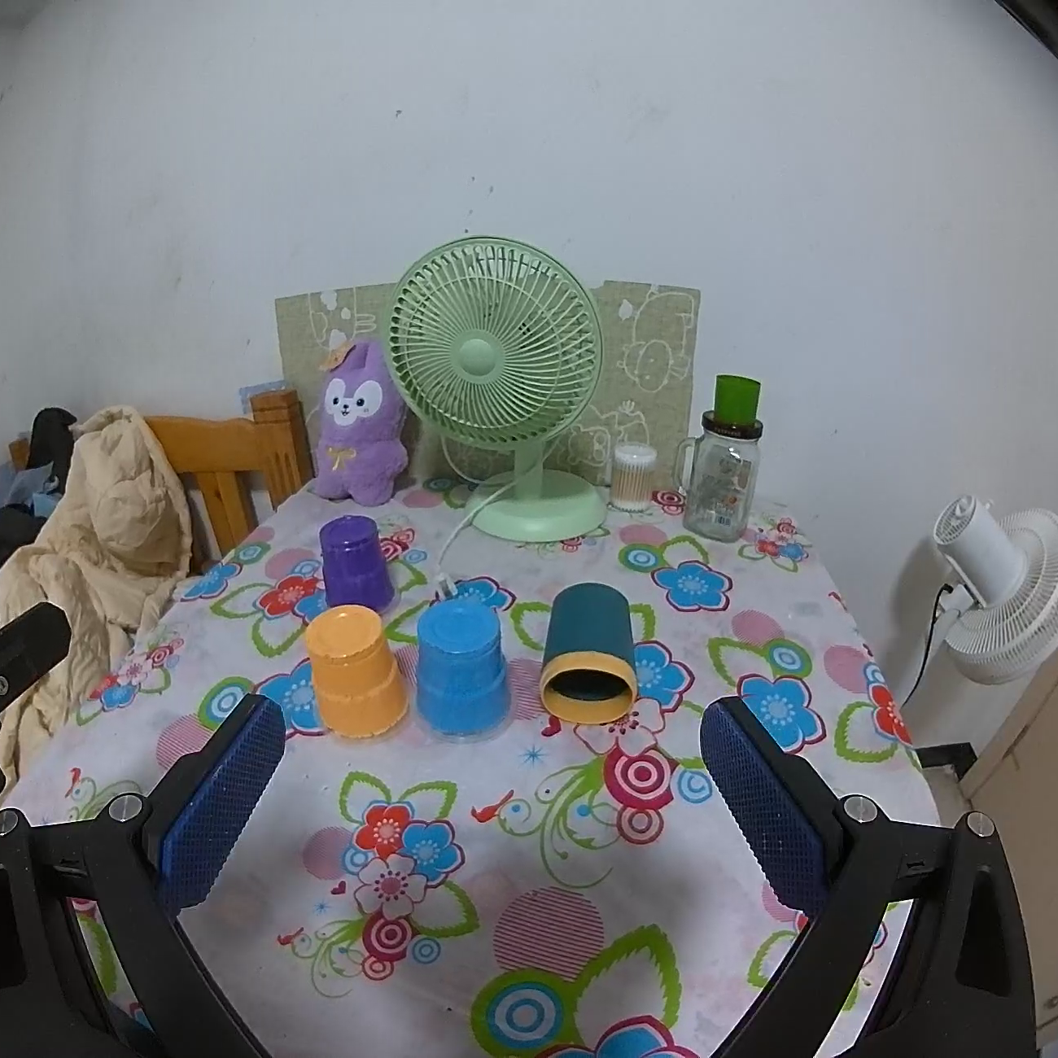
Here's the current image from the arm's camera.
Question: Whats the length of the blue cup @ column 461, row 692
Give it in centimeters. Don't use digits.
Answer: Ten centimetres.

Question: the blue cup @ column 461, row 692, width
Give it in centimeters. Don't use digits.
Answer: Six centimetres.

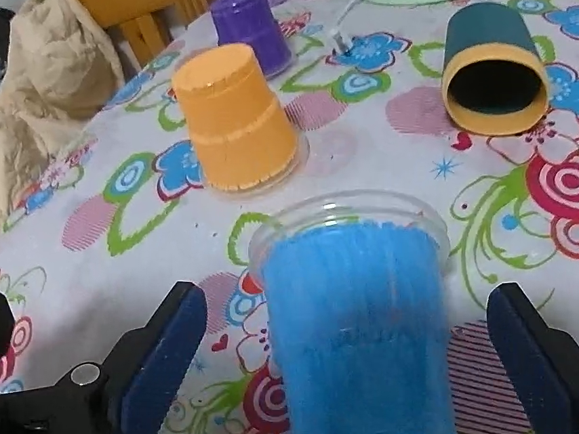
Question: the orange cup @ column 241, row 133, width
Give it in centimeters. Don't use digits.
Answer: Six centimetres.

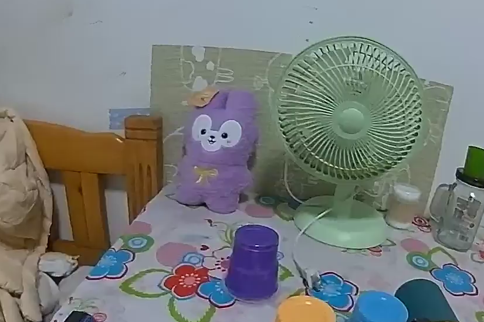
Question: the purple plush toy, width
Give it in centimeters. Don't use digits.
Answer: Twelve centimetres.

